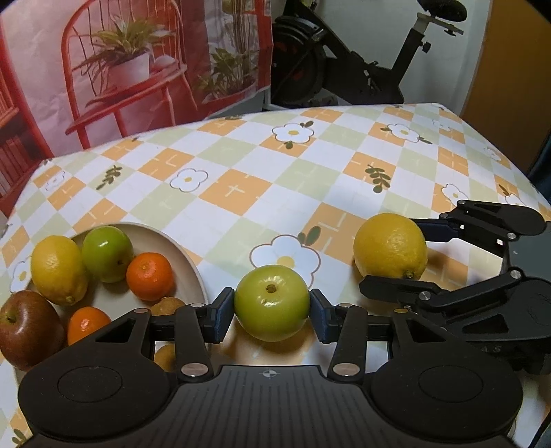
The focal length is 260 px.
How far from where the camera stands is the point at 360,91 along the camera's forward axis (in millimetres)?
1027

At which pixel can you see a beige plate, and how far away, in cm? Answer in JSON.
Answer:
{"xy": [179, 257], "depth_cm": 18.5}

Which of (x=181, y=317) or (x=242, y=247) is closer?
(x=181, y=317)

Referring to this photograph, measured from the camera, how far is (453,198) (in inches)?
10.06

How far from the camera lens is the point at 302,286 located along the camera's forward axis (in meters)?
0.144

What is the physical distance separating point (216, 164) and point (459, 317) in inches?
10.96

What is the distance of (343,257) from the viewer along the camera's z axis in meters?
0.211

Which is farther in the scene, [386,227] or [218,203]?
[218,203]

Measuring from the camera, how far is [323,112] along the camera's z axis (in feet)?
1.241

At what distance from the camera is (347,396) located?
50mm

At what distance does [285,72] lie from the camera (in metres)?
1.133

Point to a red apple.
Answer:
(28,327)

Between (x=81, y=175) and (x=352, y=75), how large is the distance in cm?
114.7

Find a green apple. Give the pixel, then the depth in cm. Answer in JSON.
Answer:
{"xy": [271, 303], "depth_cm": 13.3}

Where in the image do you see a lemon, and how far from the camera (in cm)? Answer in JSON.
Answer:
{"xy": [57, 269], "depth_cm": 14.6}

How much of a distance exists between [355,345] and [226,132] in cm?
33.3

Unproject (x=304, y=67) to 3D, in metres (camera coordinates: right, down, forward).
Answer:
(0.172, -0.816, 1.076)

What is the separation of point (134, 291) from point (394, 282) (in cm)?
17.9

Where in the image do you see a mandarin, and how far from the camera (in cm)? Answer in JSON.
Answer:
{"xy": [150, 276], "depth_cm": 16.8}

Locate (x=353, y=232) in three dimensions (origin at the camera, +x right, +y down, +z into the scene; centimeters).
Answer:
(7.6, 0.0, 22.7)

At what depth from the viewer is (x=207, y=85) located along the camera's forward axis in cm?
84.6

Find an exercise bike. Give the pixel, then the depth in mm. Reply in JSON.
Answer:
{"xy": [362, 68], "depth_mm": 826}

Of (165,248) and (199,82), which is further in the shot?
(199,82)
